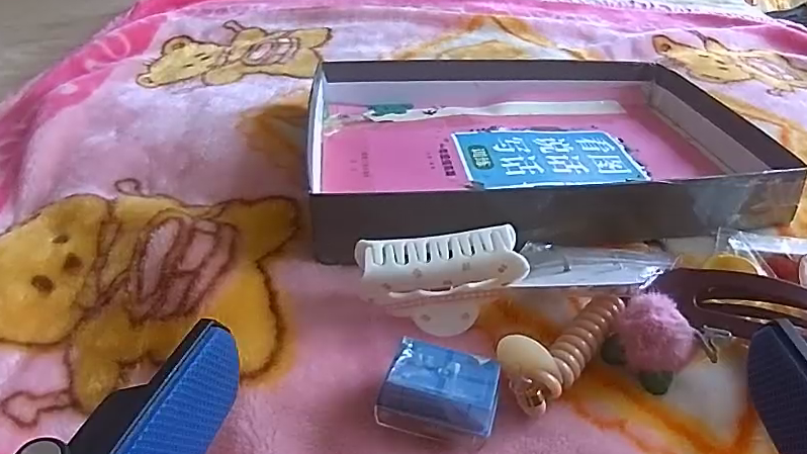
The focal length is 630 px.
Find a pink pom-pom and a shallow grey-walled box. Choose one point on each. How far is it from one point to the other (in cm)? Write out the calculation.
Pink pom-pom: pixel (660, 342), depth ≈ 24.9 cm
Shallow grey-walled box: pixel (761, 182), depth ≈ 35.2 cm
Offset in the image plane ≈ 11.2 cm
Depth offset = 35.2 - 24.9 = 10.3 cm
Distance = √(offset in the image plane² + depth offset²) = √(11.2² + 10.3²) = 15.2 cm
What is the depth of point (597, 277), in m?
0.281
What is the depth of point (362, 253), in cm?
27.9
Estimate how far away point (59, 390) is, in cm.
21.6
